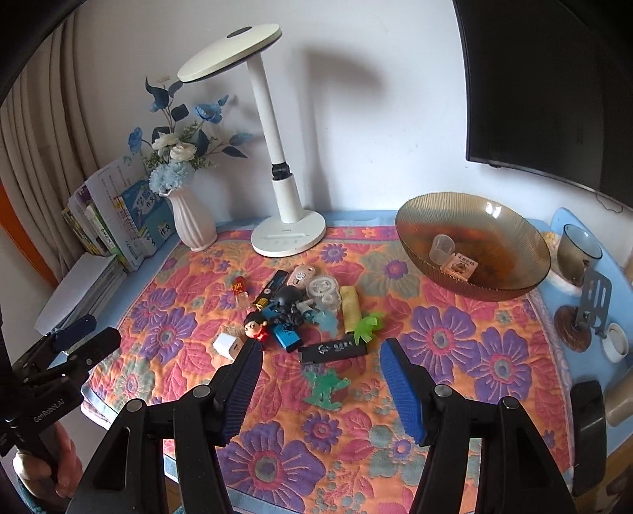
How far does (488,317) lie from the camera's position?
0.918 feet

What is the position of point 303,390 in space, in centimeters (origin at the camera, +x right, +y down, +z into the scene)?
(-1.8, 12.5, 25.8)

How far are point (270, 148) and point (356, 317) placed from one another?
34.2 centimetres

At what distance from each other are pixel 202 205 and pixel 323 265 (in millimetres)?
316

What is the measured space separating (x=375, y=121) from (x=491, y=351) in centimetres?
45.6

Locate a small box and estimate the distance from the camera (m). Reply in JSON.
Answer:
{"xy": [459, 265], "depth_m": 0.333}

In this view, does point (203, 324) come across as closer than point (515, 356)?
No

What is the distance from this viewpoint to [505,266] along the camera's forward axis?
1.092 feet

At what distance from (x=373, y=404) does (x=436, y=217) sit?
14.19 inches

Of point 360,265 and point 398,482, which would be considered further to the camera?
point 360,265

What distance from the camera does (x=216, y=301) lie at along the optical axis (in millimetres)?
389

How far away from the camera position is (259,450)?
0.21 meters

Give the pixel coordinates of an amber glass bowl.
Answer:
[510, 284]

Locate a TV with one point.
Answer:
(554, 78)

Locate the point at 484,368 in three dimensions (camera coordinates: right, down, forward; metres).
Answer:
(0.198, 0.106, 0.229)

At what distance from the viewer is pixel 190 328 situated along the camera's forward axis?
35.1 cm

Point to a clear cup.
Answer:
(441, 246)

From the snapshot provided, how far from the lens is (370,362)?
272mm

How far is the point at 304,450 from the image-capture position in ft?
0.67

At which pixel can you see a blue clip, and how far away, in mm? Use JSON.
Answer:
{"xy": [287, 335], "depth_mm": 306}

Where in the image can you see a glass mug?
(579,246)

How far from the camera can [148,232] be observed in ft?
1.83

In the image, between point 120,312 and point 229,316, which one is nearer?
point 229,316
